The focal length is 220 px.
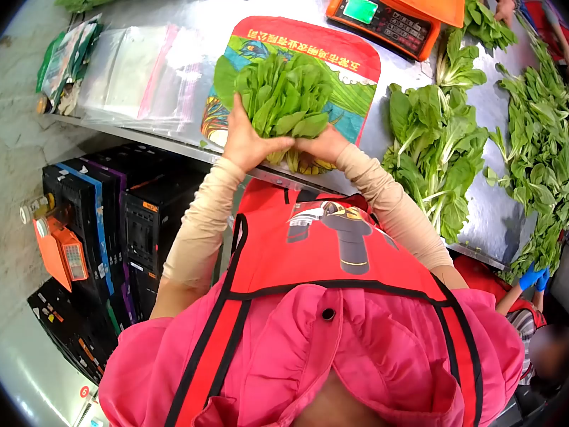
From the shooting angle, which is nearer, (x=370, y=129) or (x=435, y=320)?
(x=435, y=320)

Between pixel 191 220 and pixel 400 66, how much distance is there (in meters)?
0.508

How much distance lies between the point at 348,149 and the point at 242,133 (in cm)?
16.3

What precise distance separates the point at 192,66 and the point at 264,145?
0.939 feet

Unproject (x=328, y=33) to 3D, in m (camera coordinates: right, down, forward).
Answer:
(0.091, -0.368, 0.331)

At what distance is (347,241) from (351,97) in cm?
33.3

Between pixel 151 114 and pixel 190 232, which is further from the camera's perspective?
pixel 151 114

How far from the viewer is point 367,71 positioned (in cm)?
35.5

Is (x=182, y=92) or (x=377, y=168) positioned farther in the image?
(x=182, y=92)

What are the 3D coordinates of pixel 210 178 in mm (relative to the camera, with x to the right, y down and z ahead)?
(-109, -51, 307)

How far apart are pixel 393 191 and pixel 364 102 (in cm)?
21.3

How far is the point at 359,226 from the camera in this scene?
0.724 feet

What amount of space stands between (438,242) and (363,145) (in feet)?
0.809

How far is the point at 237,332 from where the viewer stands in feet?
0.497

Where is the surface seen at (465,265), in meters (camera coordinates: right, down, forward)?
(0.847, 0.249, 0.743)

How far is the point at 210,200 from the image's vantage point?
298 millimetres

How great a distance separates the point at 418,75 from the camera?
348 millimetres

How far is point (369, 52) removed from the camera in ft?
1.081

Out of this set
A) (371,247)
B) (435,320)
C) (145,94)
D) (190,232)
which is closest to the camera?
(435,320)

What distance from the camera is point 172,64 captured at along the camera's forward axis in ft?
1.218

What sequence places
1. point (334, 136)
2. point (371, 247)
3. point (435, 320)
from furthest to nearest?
point (334, 136) > point (371, 247) > point (435, 320)

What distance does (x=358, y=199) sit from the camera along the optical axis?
0.405 meters

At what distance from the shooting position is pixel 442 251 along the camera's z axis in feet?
0.881
